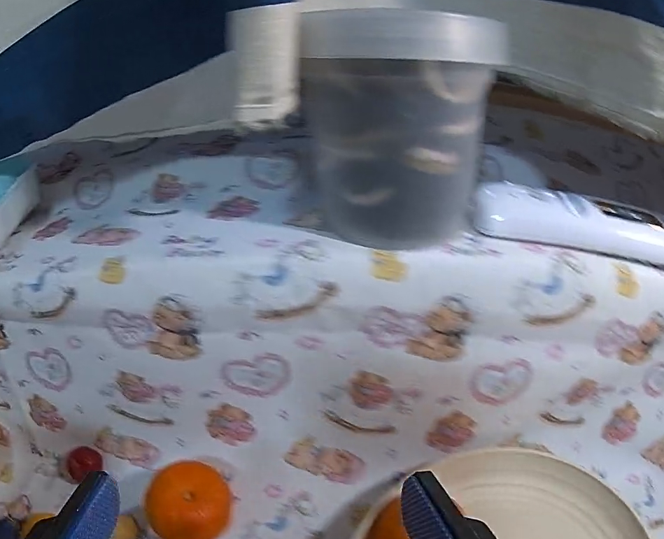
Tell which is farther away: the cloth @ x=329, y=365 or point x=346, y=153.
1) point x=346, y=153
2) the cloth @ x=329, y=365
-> 2
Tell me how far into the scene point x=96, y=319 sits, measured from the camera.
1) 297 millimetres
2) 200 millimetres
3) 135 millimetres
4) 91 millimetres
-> 2
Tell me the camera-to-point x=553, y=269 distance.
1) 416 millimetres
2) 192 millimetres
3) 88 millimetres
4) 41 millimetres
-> 2
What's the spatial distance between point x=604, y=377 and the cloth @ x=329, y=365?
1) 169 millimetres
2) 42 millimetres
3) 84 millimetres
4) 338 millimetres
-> 1
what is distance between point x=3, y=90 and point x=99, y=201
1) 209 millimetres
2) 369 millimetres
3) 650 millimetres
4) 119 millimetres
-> 4
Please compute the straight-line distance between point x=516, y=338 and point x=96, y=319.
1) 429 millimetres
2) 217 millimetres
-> 2
